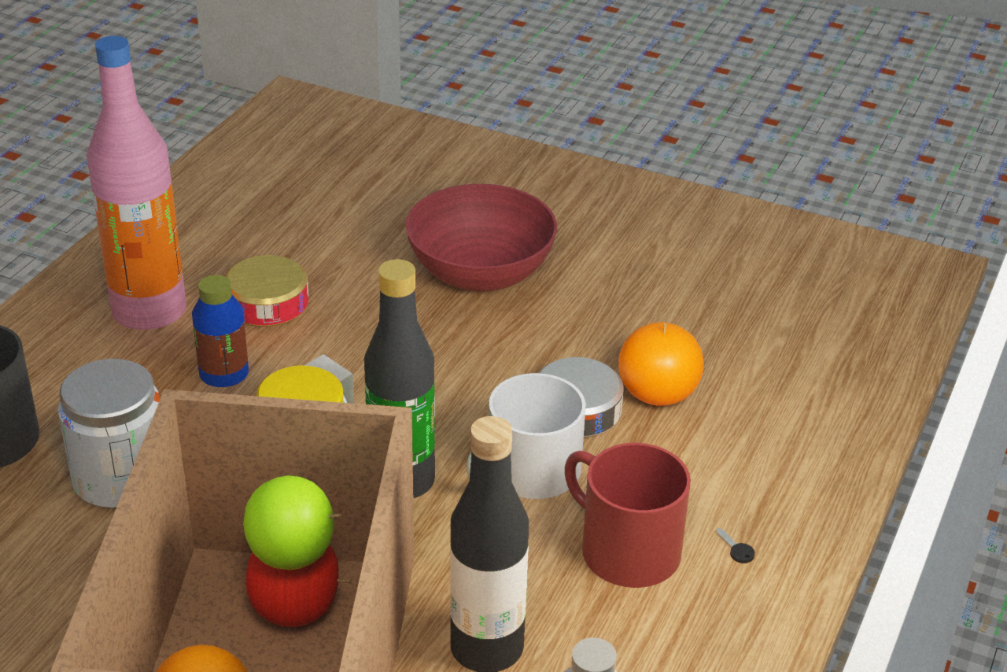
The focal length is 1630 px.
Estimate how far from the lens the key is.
1.41 metres.

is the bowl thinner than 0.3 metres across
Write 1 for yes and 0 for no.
1

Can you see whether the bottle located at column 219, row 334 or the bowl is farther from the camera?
The bowl.

